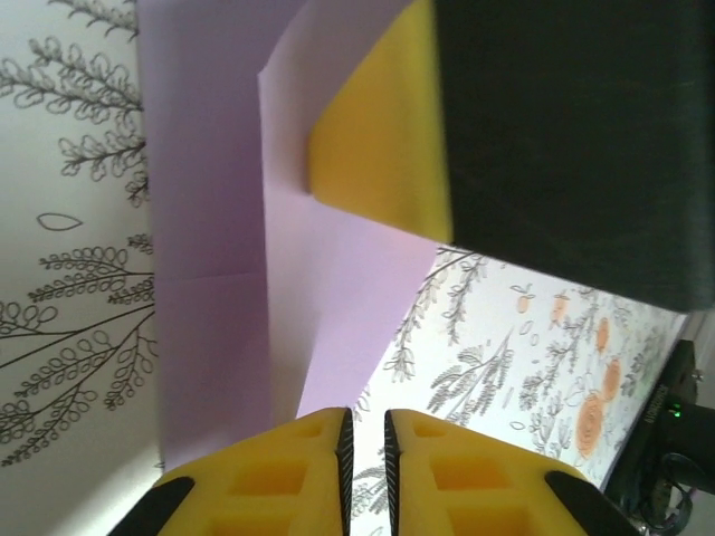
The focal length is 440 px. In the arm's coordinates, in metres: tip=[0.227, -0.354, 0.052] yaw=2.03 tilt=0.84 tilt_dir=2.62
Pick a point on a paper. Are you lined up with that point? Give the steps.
Paper: pixel (212, 223)
Where the gripper would land if lowered vertically: (281, 392)
Offset right in the picture ≈ -0.020 m
Offset up in the picture ≈ 0.046 m
Picture right, in the arm's axes = (cos(yaw), sin(yaw)) = (cos(2.03), sin(2.03)) = (-0.443, 0.896)
Picture up, in the arm's axes = (-sin(yaw), cos(yaw)) = (-0.896, -0.443)
Move = offset right × picture right + offset up × picture up = -0.020 × (-0.443, 0.896) + 0.046 × (-0.896, -0.443) = (-0.032, -0.038) m
Target = tip + move = (0.227, -0.354) + (-0.032, -0.038) = (0.195, -0.392) m
Length of the move = √((-0.032)² + (-0.038)²) = 0.050 m
Lined up (within 0.02 m)? 0.050 ≥ 0.02, so no
